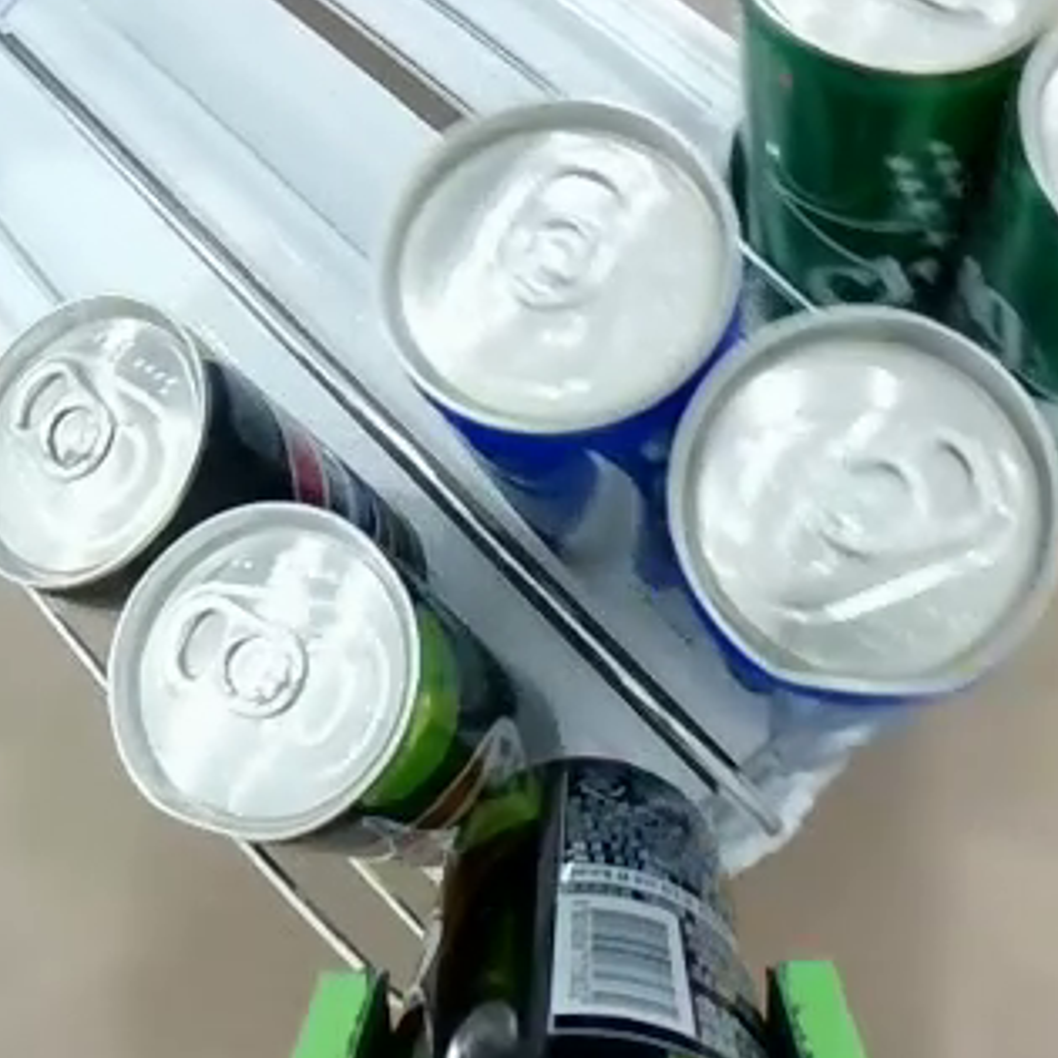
Suppose the camera faces due south. Is the black can near [112, 434] on the east or west side of the blue-and-white can near [559, 283]? Return JSON.
Answer: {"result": "east"}
Which direction, right or left, in the image should the blue-and-white can near [559, 283] be carried to place it onto the black can near [112, 434]? Return JSON.
Answer: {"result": "left"}
